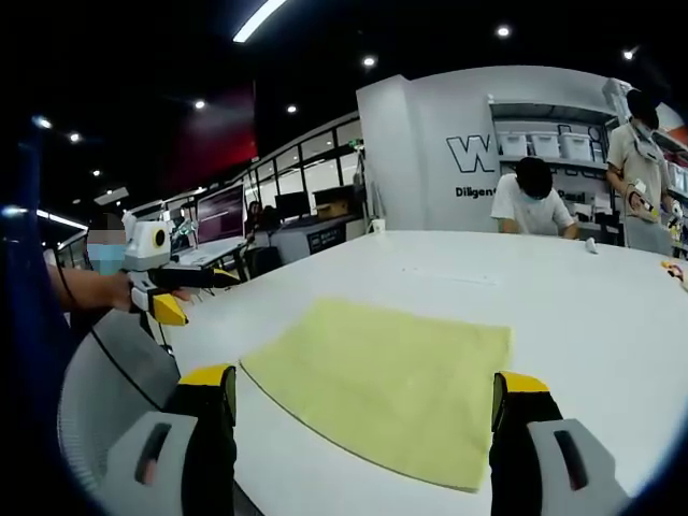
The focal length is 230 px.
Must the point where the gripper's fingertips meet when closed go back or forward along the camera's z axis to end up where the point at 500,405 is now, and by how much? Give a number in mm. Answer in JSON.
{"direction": "back", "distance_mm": 61}

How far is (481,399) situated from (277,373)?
0.272 metres

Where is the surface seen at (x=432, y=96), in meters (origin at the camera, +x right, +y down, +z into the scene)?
(0.939, -2.097, 2.069)

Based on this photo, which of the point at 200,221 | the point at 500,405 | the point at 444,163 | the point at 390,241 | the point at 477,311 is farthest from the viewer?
the point at 444,163

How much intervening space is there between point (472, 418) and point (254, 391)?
0.273 meters

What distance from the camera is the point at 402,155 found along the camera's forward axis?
2.487 m

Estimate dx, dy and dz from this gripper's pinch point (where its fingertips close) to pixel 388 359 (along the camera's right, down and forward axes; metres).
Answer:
(0.035, 0.075, 0.173)

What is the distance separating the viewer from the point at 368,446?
0.171m

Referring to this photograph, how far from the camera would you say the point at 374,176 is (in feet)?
8.894

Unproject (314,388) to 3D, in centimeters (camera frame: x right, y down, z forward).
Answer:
(-5.3, 15.5, 25.9)

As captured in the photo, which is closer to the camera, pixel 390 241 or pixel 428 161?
pixel 390 241

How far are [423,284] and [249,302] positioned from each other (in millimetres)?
459

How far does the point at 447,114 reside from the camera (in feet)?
6.806

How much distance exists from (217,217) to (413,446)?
0.981 meters

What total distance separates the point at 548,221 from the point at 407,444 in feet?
3.751

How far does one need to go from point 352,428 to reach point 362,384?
0.069m

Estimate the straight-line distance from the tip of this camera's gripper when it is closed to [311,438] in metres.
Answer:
0.147

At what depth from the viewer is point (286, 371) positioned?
0.967 feet

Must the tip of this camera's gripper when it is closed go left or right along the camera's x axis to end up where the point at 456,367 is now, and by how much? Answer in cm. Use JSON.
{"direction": "right", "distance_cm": 12.2}

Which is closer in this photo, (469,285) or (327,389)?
(327,389)

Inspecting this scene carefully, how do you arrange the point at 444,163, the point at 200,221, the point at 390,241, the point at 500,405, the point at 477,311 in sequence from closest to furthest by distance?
the point at 500,405
the point at 477,311
the point at 200,221
the point at 390,241
the point at 444,163

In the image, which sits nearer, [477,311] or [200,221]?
[477,311]

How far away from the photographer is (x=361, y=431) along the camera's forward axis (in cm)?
19.0

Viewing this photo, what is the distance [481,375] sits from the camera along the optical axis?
0.761 ft

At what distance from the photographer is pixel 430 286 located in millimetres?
525

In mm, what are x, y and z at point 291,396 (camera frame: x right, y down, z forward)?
(-81, 163, 247)

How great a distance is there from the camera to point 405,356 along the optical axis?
11.86 inches
